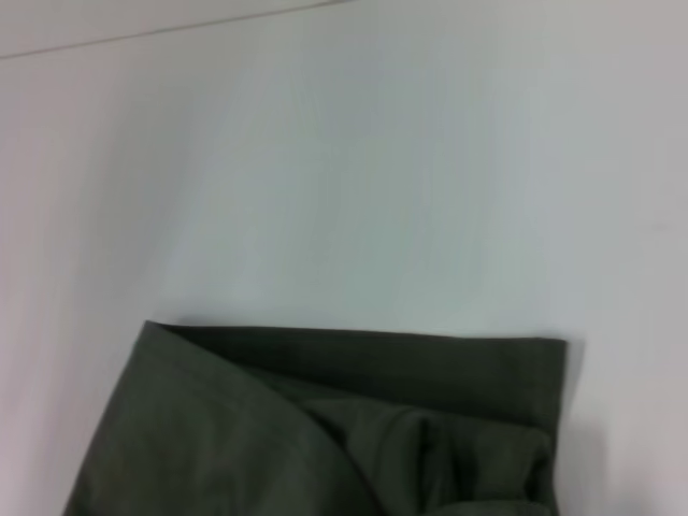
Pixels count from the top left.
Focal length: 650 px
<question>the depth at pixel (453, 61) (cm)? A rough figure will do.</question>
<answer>36 cm, roughly.</answer>
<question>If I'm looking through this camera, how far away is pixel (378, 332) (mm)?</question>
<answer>Around 326 mm.</answer>
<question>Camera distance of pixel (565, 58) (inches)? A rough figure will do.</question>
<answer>That's 13 in.</answer>
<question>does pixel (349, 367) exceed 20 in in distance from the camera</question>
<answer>No.</answer>
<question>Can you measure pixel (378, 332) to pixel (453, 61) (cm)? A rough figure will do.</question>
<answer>Around 15 cm.</answer>
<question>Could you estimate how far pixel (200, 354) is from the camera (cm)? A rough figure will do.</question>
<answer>37 cm.</answer>
